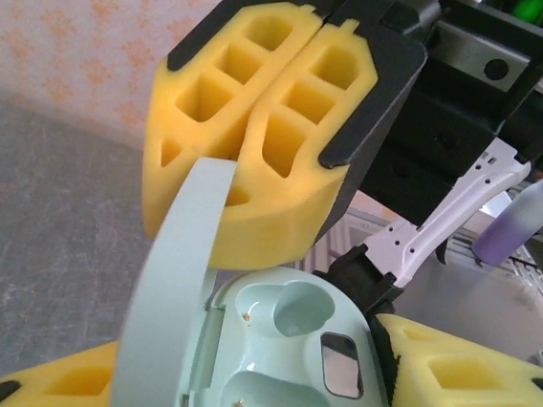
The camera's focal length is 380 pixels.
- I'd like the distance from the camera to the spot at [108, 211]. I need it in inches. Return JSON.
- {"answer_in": 22.3}
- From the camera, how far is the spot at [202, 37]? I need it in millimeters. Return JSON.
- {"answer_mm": 90}
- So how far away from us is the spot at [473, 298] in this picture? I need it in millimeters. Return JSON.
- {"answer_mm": 721}
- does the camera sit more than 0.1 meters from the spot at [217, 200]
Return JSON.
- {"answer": false}
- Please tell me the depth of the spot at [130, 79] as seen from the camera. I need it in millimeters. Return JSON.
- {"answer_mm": 683}
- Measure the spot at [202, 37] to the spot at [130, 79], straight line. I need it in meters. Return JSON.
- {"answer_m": 0.668}
